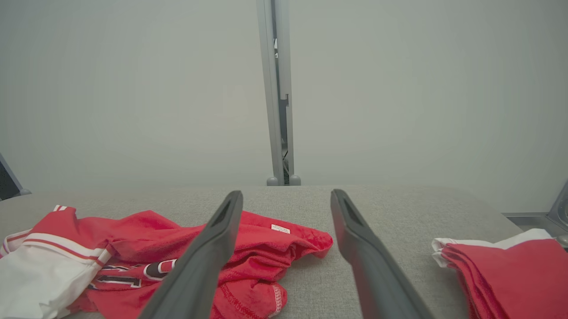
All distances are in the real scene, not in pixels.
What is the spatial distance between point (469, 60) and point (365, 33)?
0.287 m

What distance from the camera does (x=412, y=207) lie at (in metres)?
0.351

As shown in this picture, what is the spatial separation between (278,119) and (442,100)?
469mm

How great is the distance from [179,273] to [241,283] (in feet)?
0.477

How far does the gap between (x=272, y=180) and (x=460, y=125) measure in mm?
598

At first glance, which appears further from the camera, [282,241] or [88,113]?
[88,113]

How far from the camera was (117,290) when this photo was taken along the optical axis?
0.221 meters

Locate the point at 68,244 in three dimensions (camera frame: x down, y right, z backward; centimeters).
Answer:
(7.9, -25.2, -24.9)

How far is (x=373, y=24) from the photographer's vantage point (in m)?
0.536

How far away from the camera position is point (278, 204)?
0.374 m

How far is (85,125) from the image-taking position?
2.271ft

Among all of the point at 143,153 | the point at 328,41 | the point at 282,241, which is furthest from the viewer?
the point at 143,153

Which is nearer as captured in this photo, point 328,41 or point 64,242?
point 64,242

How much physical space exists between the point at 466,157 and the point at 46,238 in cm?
96.8

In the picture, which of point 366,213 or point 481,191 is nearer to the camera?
point 366,213

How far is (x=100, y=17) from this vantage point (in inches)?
21.90

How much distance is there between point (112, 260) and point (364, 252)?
26.9 centimetres

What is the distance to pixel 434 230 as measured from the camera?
297 millimetres

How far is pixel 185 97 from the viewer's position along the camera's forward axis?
2.112ft

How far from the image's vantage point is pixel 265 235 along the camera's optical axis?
21.6 centimetres

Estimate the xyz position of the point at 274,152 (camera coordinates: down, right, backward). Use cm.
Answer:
(-8.2, -2.5, -71.8)

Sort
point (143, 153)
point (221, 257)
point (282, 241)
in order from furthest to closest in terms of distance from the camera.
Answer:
point (143, 153) > point (282, 241) > point (221, 257)

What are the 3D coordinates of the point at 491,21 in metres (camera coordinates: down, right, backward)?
(-0.386, 0.520, -0.507)
